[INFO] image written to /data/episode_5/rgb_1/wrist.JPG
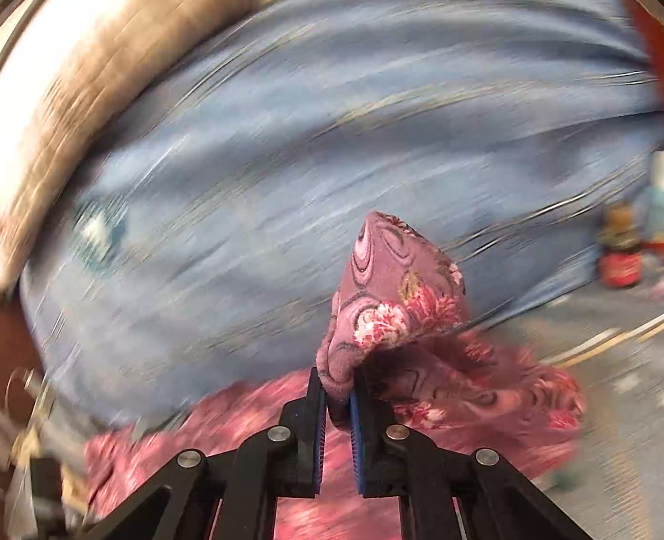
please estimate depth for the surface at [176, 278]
~32.7 centimetres.
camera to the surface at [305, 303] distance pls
~31.2 centimetres.
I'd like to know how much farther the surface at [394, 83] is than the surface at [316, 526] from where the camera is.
~6.2 centimetres.
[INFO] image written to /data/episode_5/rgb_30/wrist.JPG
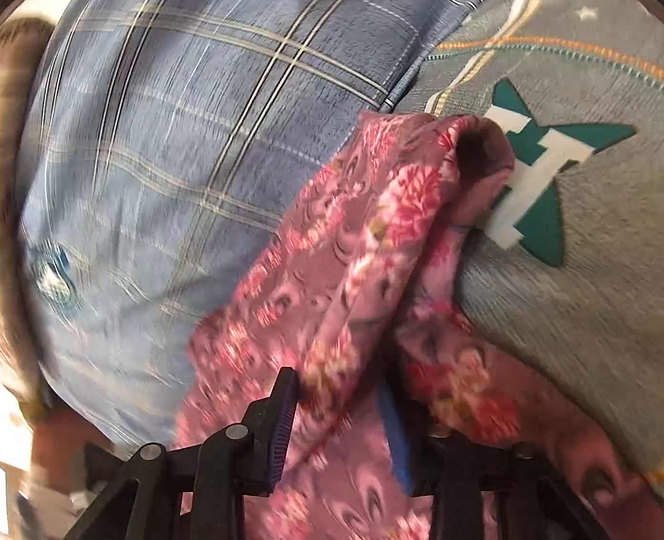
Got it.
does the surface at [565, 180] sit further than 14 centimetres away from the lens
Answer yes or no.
No.
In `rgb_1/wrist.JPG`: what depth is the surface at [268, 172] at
~27.7 centimetres.
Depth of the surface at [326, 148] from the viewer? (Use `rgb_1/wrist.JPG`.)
~26.1 centimetres.
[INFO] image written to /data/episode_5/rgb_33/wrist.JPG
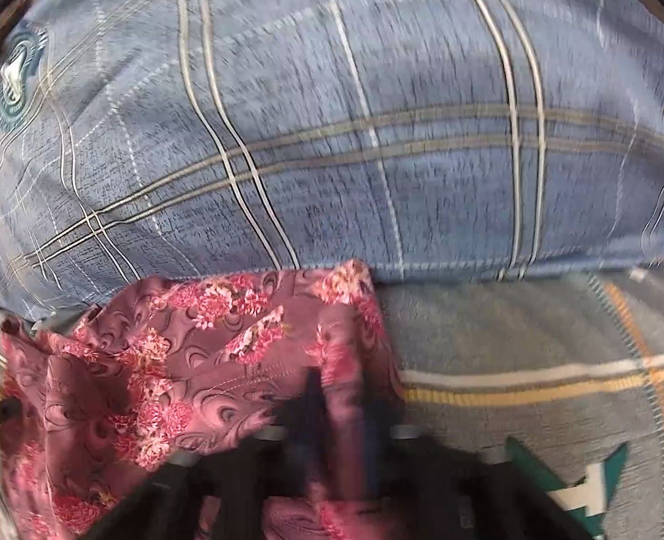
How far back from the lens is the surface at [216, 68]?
~12.4 centimetres.
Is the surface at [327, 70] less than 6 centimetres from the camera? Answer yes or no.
No.
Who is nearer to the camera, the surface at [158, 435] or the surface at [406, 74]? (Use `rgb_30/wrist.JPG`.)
The surface at [406, 74].
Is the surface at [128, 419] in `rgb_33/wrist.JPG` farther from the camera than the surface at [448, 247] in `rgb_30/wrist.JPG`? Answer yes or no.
Yes.
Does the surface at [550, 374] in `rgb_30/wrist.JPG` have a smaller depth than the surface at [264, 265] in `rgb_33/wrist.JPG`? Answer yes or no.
Yes.
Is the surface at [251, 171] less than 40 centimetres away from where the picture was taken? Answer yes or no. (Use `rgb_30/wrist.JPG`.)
Yes.
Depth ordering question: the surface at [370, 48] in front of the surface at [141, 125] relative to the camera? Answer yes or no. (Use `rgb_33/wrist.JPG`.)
Yes.
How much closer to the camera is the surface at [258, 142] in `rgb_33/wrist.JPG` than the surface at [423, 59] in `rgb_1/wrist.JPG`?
7.6 centimetres.
